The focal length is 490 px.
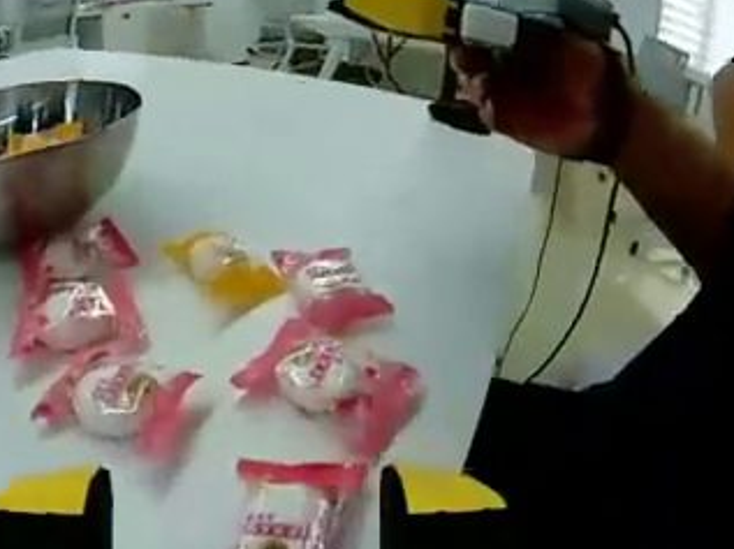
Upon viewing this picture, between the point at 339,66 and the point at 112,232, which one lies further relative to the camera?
the point at 339,66

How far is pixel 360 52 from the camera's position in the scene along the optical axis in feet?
8.225

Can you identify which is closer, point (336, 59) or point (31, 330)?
point (31, 330)

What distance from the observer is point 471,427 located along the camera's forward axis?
221mm

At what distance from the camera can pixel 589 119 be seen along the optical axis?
293mm

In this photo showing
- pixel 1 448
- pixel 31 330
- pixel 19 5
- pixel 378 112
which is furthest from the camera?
pixel 19 5

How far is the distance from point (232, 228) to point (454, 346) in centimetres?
17.7

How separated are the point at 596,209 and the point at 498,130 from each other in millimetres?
2661

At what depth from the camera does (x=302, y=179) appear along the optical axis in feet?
1.404

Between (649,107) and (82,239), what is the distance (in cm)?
38.7

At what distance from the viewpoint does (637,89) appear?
0.287 metres

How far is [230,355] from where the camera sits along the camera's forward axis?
23.5 centimetres

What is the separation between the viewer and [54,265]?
24.2 centimetres

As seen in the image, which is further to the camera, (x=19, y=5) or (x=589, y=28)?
(x=19, y=5)

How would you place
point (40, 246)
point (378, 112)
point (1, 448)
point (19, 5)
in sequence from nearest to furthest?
point (1, 448) < point (40, 246) < point (378, 112) < point (19, 5)

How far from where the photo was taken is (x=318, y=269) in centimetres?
27.8

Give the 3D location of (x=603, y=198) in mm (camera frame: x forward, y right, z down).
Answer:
(2823, 1524, -438)

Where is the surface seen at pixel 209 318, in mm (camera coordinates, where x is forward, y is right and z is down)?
(255, -84, 25)

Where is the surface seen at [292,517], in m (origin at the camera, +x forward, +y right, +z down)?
(0.151, -0.021, 0.083)

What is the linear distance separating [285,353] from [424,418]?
0.073 m

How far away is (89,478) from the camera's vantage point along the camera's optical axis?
8.6 centimetres

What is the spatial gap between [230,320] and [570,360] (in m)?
1.543

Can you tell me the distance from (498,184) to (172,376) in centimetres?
39.2
